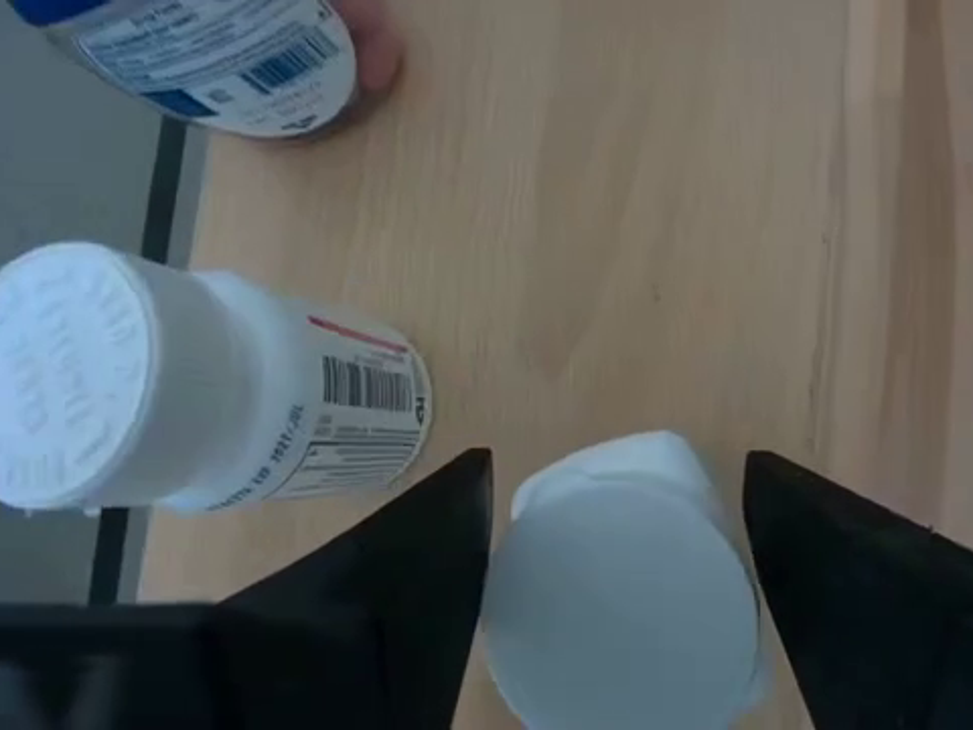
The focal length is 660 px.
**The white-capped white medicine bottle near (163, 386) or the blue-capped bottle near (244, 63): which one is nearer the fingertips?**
white-capped white medicine bottle

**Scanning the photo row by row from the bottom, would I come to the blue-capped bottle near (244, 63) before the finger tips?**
no

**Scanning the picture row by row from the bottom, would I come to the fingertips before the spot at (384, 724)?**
no

